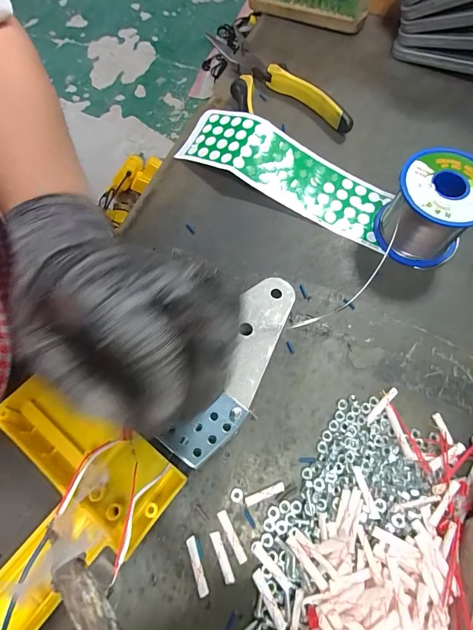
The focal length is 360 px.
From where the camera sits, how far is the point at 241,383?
236mm

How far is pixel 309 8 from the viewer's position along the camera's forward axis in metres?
0.365

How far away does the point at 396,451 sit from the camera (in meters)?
0.239

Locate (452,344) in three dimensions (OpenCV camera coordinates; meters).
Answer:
(0.163, 0.020, 0.268)

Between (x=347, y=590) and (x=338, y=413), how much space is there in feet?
0.302

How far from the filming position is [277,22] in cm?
38.4

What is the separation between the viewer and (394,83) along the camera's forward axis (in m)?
0.351

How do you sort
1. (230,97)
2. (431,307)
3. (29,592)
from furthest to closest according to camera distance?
(230,97), (431,307), (29,592)

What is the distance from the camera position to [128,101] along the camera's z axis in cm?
139.5

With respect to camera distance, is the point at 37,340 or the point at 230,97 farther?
the point at 230,97

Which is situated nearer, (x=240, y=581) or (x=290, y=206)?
(x=240, y=581)

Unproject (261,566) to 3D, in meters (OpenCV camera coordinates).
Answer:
(0.015, 0.143, 0.224)

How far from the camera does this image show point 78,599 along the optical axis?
152 millimetres

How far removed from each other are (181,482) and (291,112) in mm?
338

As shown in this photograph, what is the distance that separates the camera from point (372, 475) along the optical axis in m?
0.230

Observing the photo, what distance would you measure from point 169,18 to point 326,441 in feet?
6.824

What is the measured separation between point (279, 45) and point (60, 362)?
387 mm

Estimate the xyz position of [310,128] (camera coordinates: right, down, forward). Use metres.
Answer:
(0.075, -0.189, 0.338)

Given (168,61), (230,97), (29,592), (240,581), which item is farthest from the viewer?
(168,61)

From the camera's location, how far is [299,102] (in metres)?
0.339

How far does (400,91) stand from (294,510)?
39.4cm

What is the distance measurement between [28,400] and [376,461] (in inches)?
8.98

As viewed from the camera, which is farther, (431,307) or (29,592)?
(431,307)
